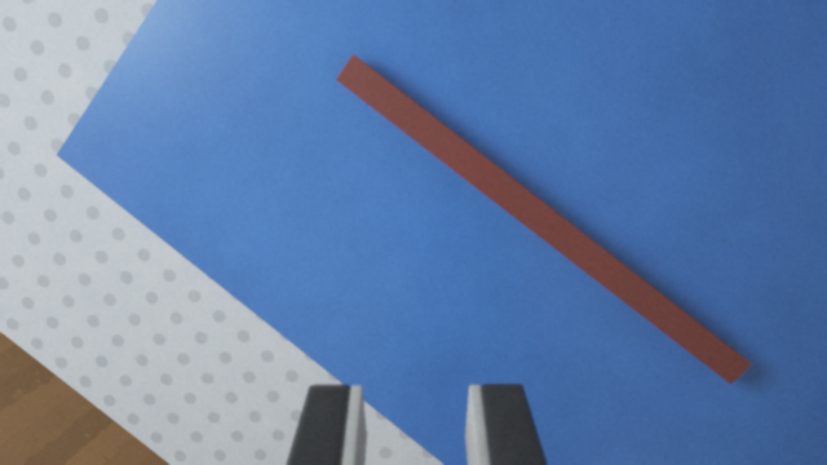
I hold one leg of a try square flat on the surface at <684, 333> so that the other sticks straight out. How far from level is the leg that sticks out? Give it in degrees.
90
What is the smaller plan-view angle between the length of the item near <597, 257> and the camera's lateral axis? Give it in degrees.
37
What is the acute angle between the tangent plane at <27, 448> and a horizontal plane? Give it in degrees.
90
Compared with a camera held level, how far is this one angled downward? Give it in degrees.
77
